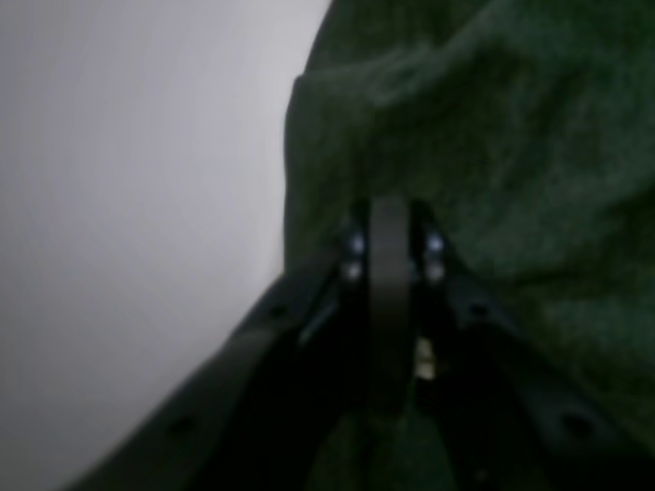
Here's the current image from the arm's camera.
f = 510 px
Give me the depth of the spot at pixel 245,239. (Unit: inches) 6.1 inches
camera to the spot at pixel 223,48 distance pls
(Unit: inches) 6.7 inches
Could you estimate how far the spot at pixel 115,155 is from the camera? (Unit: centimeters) 18.4 centimeters
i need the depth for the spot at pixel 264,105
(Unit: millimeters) 159 millimeters
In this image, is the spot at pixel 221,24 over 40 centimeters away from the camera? no
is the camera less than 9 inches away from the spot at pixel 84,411 yes
